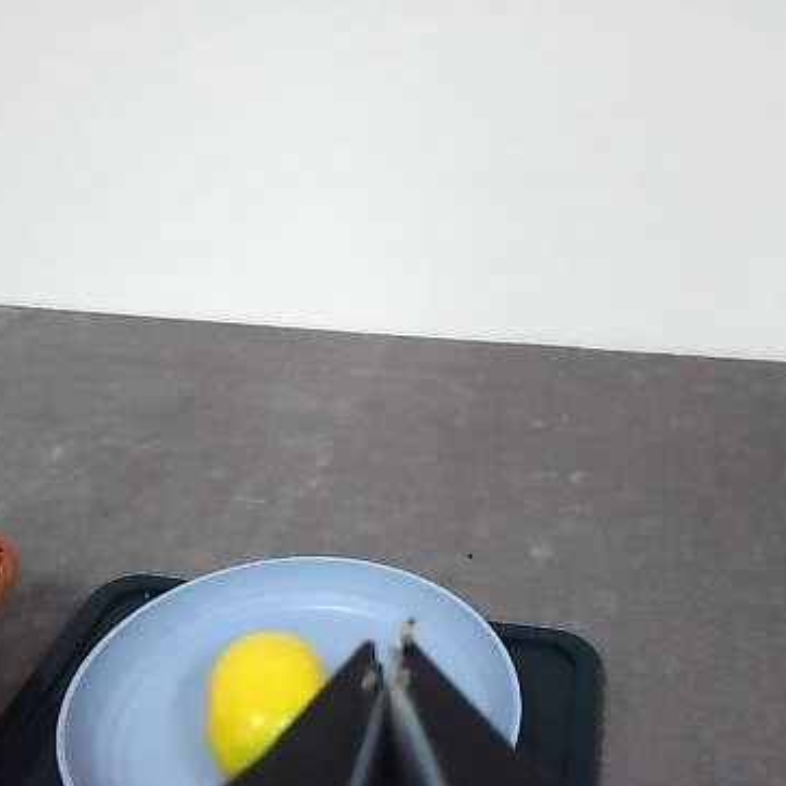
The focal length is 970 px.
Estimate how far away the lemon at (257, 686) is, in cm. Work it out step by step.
Real size ≈ 5.6 cm
Edges: (209, 743), (299, 638)
Size in the image = √((299 − 209)² + (743 − 638)²) = 138 px
Distance = focal length × real size ÷ size in the image = 970 × 5.6 ÷ 138 = 39.4 cm
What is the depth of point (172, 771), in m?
0.423
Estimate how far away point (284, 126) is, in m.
0.751
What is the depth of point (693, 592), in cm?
53.3
